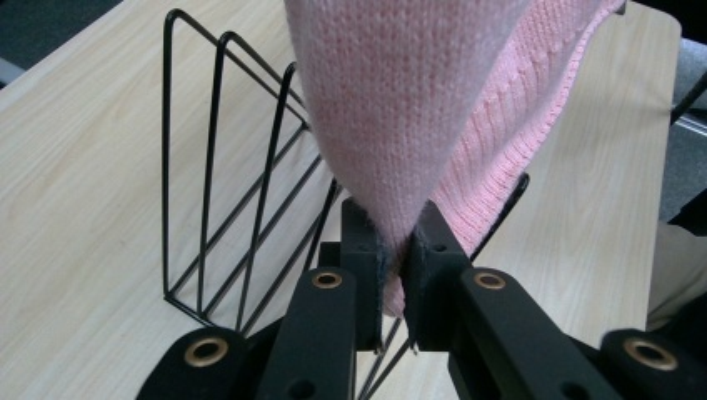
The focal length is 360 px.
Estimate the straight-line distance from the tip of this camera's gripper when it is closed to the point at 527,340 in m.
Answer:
0.063

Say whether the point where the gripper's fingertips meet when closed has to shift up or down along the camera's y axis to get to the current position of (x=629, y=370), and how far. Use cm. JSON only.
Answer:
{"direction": "down", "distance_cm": 1.7}

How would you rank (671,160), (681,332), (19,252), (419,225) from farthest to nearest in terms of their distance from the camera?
(671,160) > (681,332) > (19,252) > (419,225)

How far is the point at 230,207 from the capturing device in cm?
30.8

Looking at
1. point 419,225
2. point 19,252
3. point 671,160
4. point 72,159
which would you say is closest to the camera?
point 419,225

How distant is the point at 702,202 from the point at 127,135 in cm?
73.4

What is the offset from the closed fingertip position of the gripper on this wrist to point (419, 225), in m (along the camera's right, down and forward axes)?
(0.007, -0.001, -0.022)

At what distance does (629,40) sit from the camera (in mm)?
439

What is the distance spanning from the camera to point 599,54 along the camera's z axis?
0.426 metres

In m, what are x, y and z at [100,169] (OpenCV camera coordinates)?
(-0.223, -0.027, 0.316)

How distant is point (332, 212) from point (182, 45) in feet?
0.833

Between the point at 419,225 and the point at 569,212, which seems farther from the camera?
the point at 569,212

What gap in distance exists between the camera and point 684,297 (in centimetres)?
40.1

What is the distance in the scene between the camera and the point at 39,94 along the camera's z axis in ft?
1.139

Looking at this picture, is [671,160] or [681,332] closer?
[681,332]

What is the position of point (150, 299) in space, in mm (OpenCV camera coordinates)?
(-153, 75, 271)

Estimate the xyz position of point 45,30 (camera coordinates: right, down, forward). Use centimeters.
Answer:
(-107.1, -59.0, 125.1)

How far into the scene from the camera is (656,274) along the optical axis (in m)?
0.409

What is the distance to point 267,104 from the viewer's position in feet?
1.180

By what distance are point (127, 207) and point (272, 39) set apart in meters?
0.232

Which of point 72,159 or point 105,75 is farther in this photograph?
point 105,75

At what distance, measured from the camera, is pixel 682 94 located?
124.0 centimetres

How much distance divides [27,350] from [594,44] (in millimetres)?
622

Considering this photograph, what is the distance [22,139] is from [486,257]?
1.389 feet

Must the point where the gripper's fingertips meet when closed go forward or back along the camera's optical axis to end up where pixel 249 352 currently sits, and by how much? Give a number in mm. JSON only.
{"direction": "back", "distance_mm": 55}

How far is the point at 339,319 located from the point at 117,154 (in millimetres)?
342

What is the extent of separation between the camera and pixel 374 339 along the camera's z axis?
0.083m
